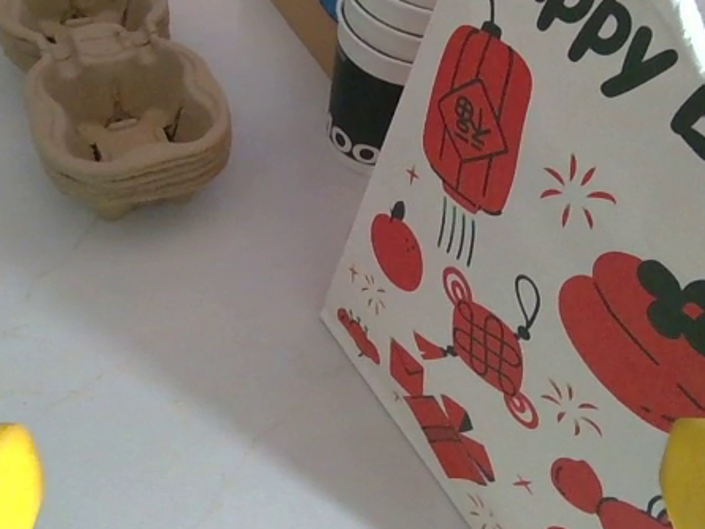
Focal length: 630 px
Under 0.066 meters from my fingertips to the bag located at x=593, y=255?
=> no
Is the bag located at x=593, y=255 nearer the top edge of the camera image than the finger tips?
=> yes
